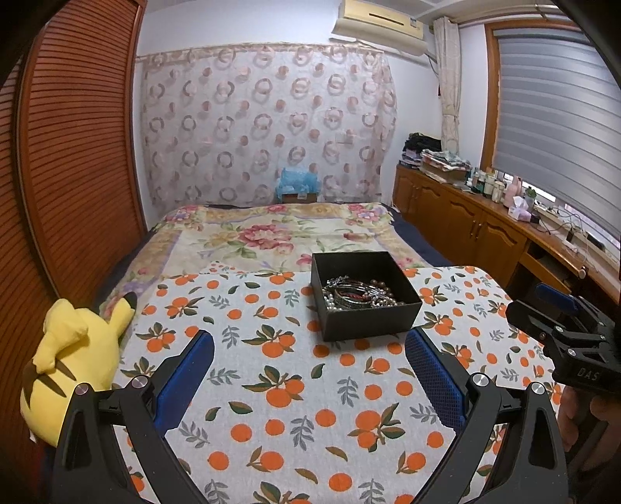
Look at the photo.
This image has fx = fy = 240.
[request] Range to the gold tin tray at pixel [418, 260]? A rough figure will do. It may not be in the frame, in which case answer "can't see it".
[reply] can't see it
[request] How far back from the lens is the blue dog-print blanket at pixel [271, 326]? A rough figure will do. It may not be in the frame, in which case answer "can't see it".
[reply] can't see it
